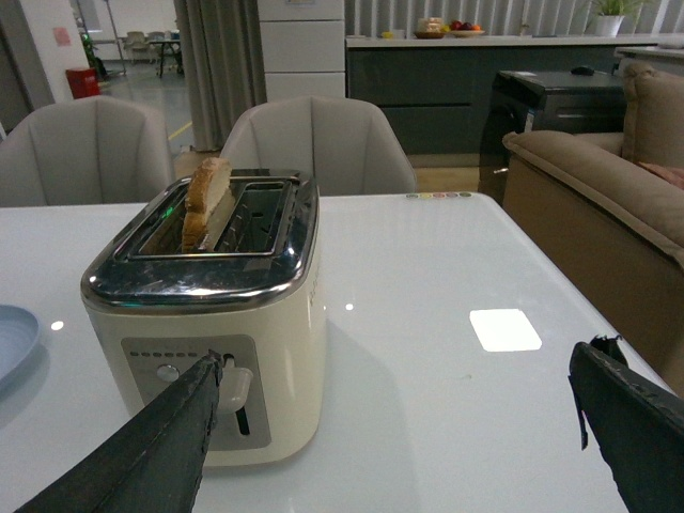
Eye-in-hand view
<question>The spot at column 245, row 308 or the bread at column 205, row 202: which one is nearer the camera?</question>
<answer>the spot at column 245, row 308</answer>
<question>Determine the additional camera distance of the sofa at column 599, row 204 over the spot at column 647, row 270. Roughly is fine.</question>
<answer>17 centimeters</answer>
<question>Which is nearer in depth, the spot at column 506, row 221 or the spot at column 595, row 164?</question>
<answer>the spot at column 506, row 221</answer>
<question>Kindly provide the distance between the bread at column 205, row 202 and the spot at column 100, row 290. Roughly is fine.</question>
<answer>11 centimeters</answer>
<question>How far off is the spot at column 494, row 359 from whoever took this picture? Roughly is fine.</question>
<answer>47 centimeters</answer>
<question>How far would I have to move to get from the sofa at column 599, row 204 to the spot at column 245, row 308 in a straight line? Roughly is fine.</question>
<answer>124 centimeters</answer>
